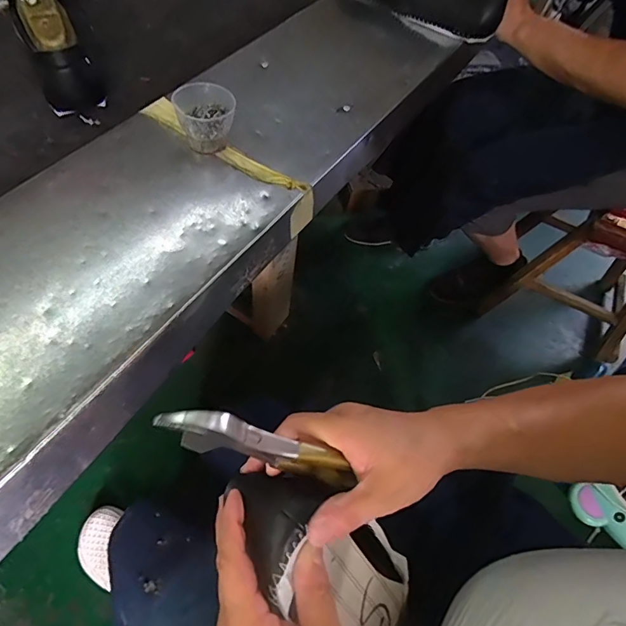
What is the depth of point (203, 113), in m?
0.459
